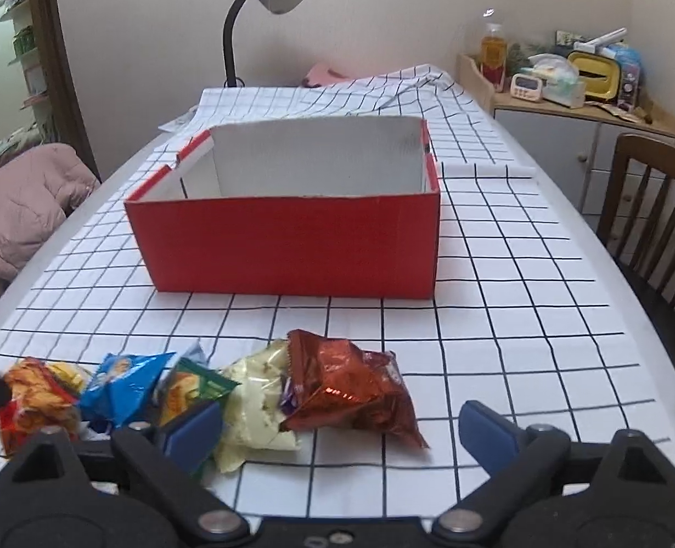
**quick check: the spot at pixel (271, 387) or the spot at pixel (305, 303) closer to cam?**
spot at pixel (271, 387)

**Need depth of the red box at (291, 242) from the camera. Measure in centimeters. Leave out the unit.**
33.8

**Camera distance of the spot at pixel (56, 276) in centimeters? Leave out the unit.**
44.9

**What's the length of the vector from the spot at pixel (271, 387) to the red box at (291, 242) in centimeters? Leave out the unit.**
12.9

